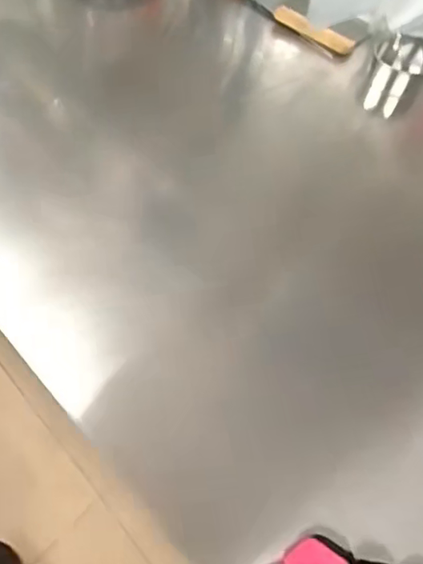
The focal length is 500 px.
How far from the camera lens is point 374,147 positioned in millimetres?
993

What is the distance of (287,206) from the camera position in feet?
3.976

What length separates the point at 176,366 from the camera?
55.59 inches

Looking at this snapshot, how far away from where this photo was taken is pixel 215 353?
1.392 m

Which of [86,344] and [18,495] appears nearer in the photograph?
[18,495]

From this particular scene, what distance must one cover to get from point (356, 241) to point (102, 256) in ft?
2.223

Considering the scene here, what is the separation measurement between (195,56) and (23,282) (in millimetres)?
820

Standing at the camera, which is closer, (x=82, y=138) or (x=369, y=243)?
(x=369, y=243)

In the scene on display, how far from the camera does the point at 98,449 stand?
1.347 metres

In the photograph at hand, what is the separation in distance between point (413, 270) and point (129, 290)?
72.0 cm

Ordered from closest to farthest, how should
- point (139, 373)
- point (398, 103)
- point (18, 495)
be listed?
1. point (398, 103)
2. point (18, 495)
3. point (139, 373)

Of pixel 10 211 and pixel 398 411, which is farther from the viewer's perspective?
pixel 10 211

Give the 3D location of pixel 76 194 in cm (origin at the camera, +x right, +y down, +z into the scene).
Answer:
(-39.2, -25.9, 136.5)

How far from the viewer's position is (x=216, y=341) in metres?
1.394

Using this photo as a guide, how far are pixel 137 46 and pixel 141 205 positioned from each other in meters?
0.428

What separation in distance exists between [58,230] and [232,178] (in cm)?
54.3

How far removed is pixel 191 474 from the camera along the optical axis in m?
1.314

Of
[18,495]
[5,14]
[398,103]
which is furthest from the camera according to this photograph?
[18,495]

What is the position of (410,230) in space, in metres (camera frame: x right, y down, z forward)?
(0.370, -0.113, 1.052)

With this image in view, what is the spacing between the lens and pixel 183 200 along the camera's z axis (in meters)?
1.296

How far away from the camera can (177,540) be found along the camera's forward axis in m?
1.241

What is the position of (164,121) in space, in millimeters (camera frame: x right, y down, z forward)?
(-119, -407, 1193)

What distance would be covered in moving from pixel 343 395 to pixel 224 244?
0.436 m
